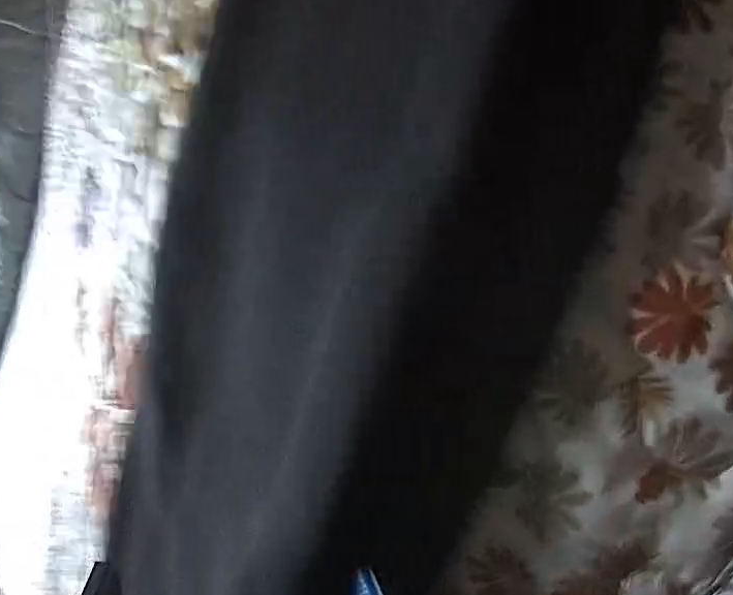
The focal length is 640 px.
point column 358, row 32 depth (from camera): 5.1 inches
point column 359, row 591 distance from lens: 4.2 inches
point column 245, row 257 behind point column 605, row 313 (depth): 2.7 inches
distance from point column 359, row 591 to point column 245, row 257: 3.6 inches
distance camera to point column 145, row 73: 11.1 inches
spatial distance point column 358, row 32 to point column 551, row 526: 4.1 inches
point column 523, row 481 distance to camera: 4.2 inches
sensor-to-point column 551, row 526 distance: 4.0 inches
